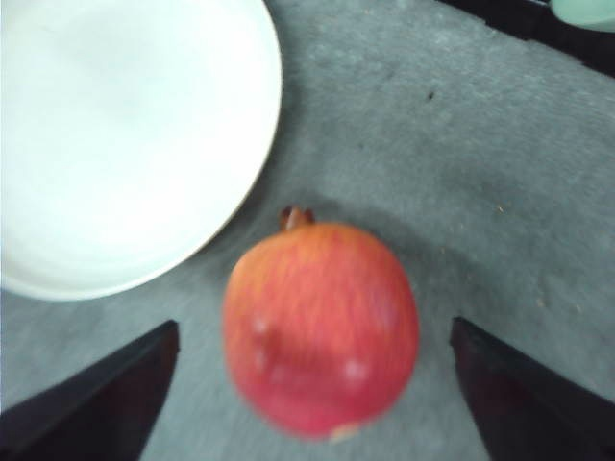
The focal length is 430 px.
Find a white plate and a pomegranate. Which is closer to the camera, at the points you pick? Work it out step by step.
White plate: at (141, 105), depth ≈ 24.8 cm
Pomegranate: at (321, 322), depth ≈ 14.2 cm
Comparison: 14.2 < 24.8
Closer to the camera: pomegranate
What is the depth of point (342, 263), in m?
0.150
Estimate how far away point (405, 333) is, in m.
0.150
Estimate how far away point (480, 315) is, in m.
0.201
